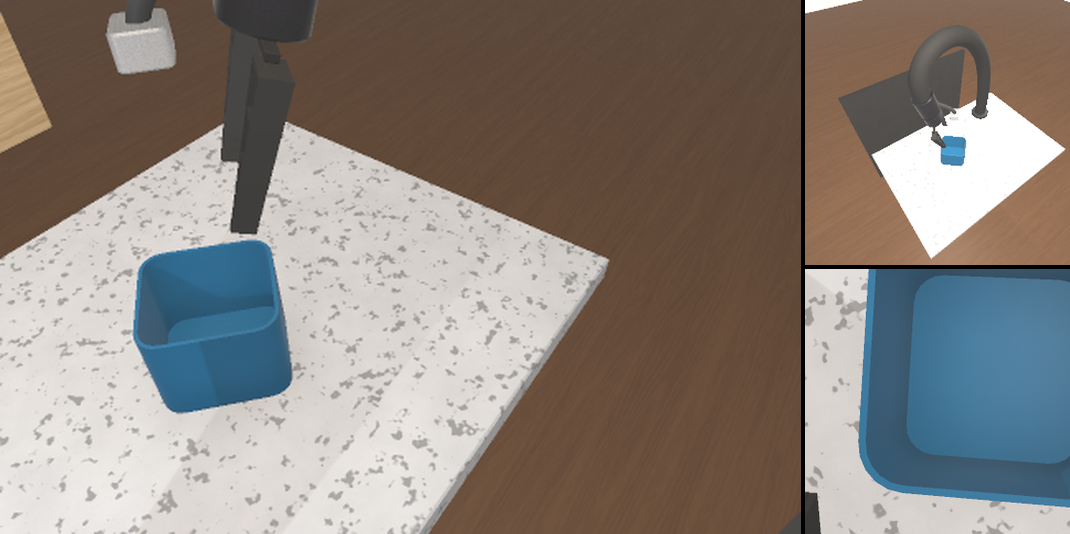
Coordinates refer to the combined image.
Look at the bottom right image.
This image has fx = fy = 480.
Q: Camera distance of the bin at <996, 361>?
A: around 27.1 cm
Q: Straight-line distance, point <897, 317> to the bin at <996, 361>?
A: around 6.5 cm
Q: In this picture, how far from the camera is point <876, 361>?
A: around 20.5 cm
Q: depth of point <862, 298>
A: around 28.3 cm
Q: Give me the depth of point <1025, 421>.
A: around 27.0 cm
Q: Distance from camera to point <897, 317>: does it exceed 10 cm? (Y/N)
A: Y
